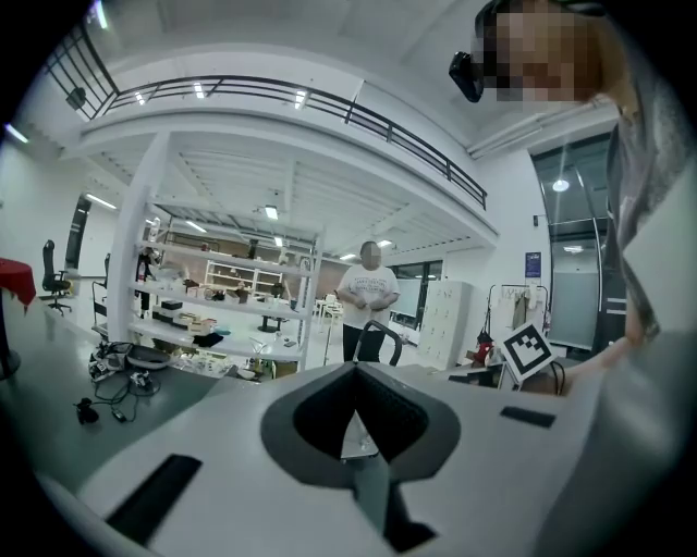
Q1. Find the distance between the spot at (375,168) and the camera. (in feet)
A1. 5.4 feet

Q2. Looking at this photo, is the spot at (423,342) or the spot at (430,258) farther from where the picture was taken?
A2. the spot at (430,258)

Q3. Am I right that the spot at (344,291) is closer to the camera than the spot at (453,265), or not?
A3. yep

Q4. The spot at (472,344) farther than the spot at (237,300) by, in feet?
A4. 4.9 feet

